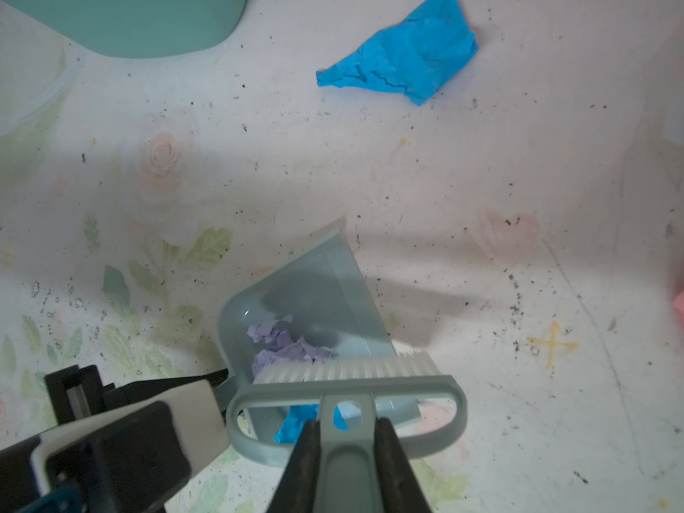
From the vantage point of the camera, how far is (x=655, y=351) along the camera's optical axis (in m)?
0.151

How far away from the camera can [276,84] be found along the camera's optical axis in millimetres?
227

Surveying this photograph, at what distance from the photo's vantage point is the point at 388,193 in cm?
19.9

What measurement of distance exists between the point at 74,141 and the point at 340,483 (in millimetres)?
386

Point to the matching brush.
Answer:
[345, 386]

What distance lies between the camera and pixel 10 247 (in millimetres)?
331

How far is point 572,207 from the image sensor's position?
165 millimetres

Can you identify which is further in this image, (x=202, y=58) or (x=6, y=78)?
(x=6, y=78)

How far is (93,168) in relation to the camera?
0.289 meters

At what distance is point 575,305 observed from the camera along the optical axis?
0.163 meters

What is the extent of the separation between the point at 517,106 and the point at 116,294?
35.9 centimetres

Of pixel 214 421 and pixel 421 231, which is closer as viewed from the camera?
pixel 214 421

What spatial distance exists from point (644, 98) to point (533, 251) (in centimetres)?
9.2

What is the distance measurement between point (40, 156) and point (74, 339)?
0.184 m

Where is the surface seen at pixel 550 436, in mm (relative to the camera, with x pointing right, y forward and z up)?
(126, 165, -101)

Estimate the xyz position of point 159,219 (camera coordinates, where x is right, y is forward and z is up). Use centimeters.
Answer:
(-16.4, 26.3, 3.0)

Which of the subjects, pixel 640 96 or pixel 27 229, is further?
pixel 27 229

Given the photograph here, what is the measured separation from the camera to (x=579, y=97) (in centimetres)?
16.5
